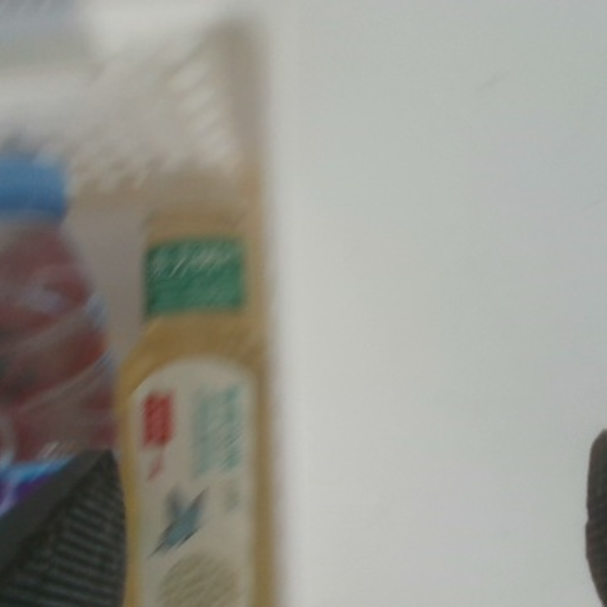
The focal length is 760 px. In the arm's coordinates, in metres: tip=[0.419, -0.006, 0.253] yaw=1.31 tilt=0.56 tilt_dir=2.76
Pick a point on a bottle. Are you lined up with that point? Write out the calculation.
Bottle: at (193, 371)
Spot straight below the gripper: (315, 470)
Gap right in the image ≈ -0.043 m
Gap up in the image ≈ 0.035 m
Image right, in the arm's axes = (cos(yaw), sin(yaw)) = (cos(1.31), sin(1.31)) = (0.258, 0.966)
Image up, in the arm's axes = (-sin(yaw), cos(yaw)) = (-0.966, 0.258)
Move = gap right * image right + gap up * image up = -0.043 * (0.258, 0.966) + 0.035 * (-0.966, 0.258) = (-0.045, -0.033) m
Target = tip + move = (0.419, -0.006) + (-0.045, -0.033) = (0.374, -0.039) m
Distance to move = sqrt((-0.045)^2 + (-0.033)^2) = 0.056 m
Lined up (within 0.02 m)? 0.056 >= 0.02, so no
